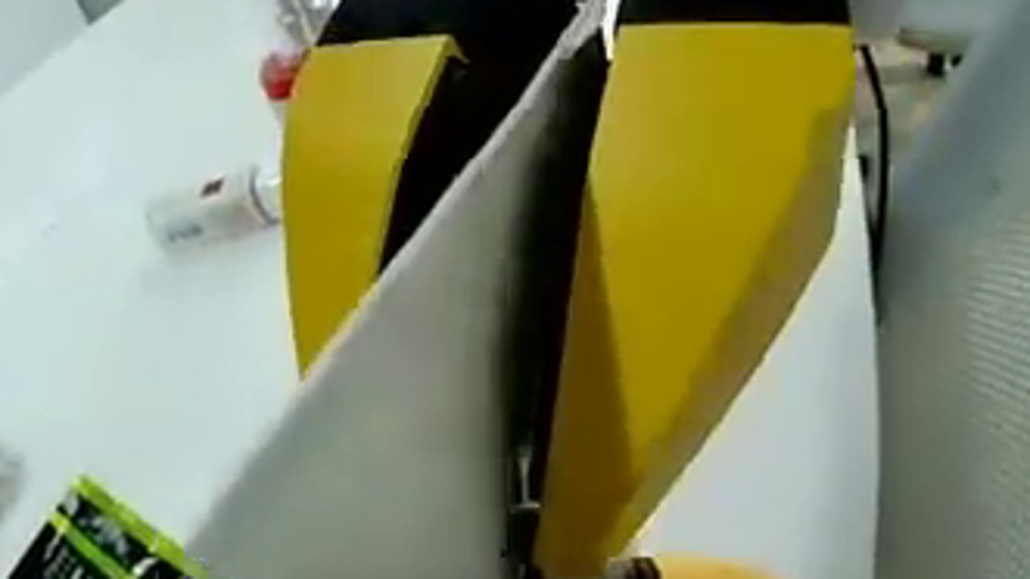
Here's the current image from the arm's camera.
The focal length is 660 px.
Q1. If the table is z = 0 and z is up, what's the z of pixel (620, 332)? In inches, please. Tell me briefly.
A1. It's 6.6 in up.

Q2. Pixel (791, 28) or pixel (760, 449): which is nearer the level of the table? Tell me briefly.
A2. It's pixel (760, 449).

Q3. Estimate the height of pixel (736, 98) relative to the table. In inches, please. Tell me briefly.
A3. Its height is 7.2 in.

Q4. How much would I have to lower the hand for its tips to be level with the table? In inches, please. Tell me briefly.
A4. The tips are 3.6 in up.

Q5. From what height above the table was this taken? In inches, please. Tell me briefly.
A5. It's 8.4 in up.

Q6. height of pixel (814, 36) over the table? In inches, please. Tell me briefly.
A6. It's 7.3 in up.

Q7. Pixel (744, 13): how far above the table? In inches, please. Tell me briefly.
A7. Its height is 7.3 in.

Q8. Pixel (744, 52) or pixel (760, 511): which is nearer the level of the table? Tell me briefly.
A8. Pixel (760, 511) is lower.

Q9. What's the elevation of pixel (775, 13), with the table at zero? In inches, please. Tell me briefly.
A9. Its height is 7.4 in.

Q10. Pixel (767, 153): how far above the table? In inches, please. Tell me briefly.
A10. It's 7.0 in up.

